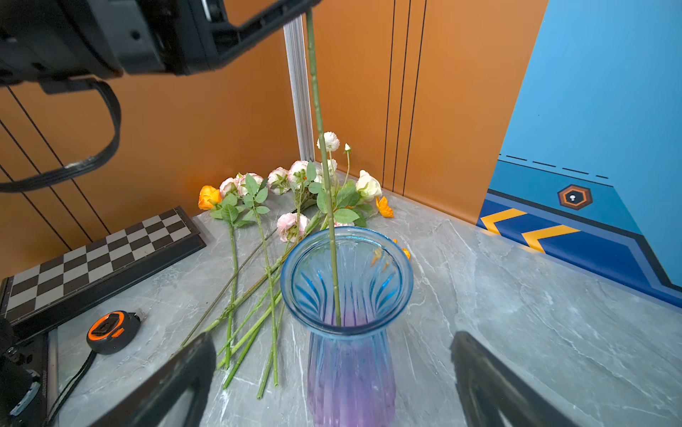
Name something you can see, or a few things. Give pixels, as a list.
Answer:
- blue-purple vase (350, 369)

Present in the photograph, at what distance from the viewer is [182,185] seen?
2.221 feet

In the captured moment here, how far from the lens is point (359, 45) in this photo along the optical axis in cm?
62.0

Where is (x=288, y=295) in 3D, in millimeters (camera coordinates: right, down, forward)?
(-33, 63, 181)

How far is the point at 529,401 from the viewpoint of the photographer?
6.0 cm

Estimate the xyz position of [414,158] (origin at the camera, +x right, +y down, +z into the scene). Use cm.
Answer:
(21.9, -11.8, 64.0)

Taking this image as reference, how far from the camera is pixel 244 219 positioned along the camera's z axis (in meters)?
0.619

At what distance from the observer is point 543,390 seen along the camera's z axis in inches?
11.86

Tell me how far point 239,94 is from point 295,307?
2.274ft

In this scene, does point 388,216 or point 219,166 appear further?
point 219,166

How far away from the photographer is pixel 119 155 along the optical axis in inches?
22.00

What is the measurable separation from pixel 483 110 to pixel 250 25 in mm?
516

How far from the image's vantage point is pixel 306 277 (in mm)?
208

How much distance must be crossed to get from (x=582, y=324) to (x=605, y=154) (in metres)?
0.258

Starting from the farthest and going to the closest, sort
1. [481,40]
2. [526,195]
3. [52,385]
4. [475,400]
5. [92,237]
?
[92,237], [526,195], [481,40], [52,385], [475,400]

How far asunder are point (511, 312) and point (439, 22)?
517 mm

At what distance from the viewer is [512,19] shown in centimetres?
40.3

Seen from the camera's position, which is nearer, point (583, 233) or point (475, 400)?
point (475, 400)
